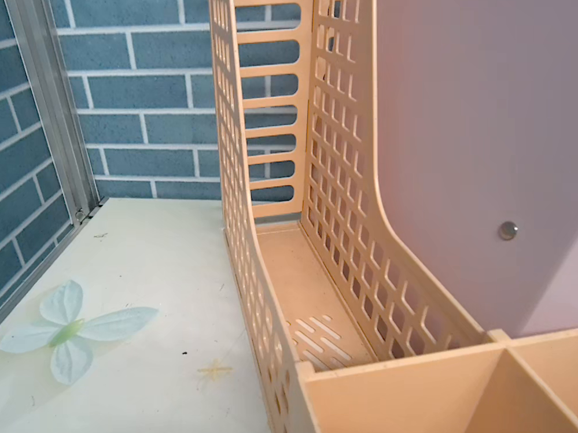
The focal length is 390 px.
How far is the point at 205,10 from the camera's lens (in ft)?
1.31

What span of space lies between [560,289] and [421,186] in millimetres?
91

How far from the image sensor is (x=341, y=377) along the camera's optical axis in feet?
0.44

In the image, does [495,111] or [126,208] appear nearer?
[495,111]

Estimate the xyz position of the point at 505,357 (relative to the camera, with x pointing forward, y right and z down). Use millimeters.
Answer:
(151, 79, 49)

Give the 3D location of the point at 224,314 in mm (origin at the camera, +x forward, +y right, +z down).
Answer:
(297, -52, 73)

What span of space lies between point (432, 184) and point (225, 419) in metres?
0.18

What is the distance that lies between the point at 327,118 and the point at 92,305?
0.24m

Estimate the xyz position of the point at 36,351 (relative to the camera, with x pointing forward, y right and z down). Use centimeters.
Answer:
(26.6, -18.8, 9.4)

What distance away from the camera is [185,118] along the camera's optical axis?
451 millimetres

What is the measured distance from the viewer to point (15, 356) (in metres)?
0.26

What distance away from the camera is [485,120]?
0.661 ft

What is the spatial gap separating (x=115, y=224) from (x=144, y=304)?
0.485 feet

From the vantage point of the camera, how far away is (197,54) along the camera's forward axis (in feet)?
1.38

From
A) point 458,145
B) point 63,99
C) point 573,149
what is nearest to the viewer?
point 573,149

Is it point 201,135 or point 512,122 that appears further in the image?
point 201,135

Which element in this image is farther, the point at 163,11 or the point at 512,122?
the point at 163,11

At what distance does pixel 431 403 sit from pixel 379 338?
102 millimetres

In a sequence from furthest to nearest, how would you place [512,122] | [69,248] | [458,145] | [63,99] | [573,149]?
[63,99]
[69,248]
[458,145]
[512,122]
[573,149]

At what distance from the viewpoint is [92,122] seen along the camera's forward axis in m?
0.46

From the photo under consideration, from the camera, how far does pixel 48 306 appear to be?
30.3 centimetres

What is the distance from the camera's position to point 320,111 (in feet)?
1.04

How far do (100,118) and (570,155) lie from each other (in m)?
0.46
